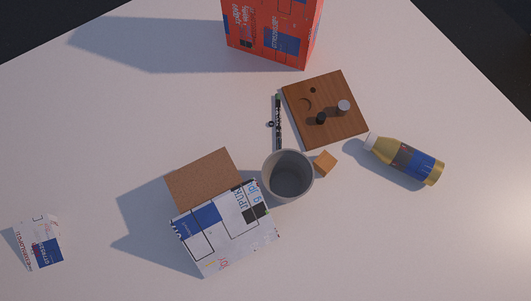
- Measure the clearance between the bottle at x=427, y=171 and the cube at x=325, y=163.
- approx. 49mm
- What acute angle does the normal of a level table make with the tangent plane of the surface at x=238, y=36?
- approx. 0 deg
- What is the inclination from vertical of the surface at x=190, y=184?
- approx. 90 deg
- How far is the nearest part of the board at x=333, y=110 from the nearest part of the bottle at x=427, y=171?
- approx. 11mm
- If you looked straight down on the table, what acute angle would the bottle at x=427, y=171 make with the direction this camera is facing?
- approx. 61 deg
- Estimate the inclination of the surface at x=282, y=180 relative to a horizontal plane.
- approx. 0 deg
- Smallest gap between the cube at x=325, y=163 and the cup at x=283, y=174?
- approx. 24mm
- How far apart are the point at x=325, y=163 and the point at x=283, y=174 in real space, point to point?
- approx. 70mm
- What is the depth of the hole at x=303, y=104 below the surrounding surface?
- approx. 4mm
